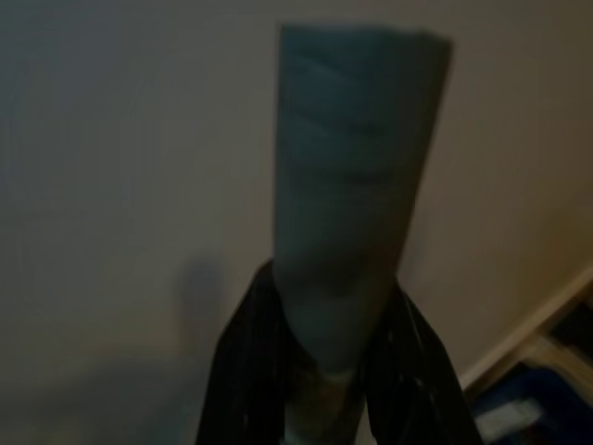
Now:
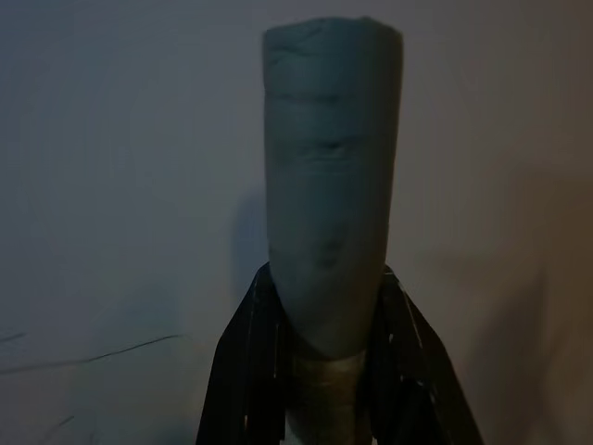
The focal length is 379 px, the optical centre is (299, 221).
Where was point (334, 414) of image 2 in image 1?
moved
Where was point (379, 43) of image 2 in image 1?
on the gripper
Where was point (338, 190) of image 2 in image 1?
moved
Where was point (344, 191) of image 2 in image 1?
moved
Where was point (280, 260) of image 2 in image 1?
on the gripper
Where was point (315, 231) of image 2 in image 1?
moved
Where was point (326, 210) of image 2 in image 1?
moved
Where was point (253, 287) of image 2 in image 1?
on the gripper
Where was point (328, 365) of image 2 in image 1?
moved
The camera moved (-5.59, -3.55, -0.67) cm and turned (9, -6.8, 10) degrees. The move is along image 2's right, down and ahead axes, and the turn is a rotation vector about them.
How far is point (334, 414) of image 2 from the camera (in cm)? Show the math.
Match in image 1: it moved, so can't triangulate
Depth ≈ 8.0 cm
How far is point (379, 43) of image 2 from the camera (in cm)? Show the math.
Match in image 1: it moves with the camera, so can't triangulate
Depth ≈ 5.7 cm
